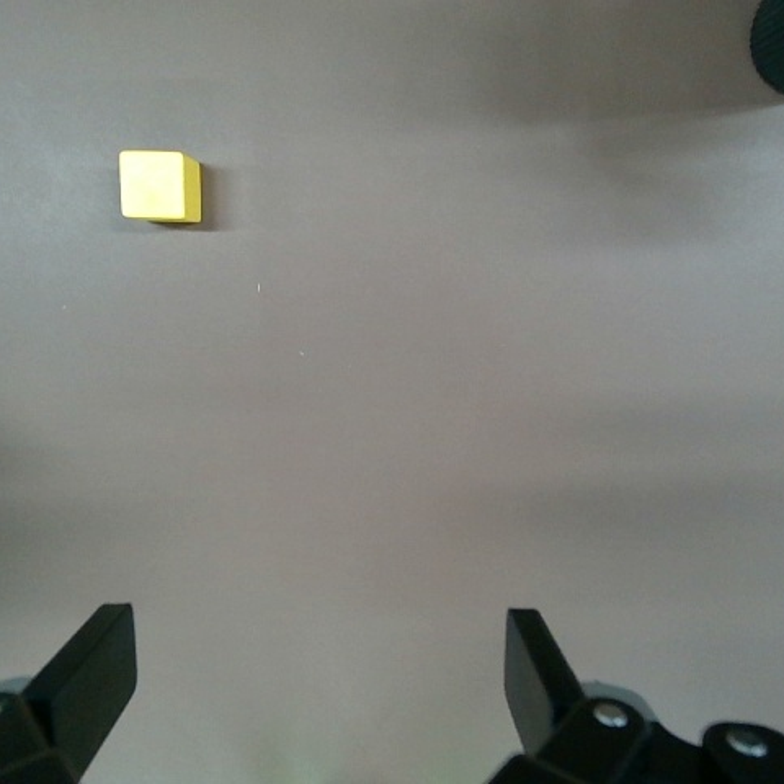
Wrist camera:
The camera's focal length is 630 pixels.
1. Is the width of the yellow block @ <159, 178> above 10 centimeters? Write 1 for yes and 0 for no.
0
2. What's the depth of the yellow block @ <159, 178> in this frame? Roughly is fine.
48 centimeters
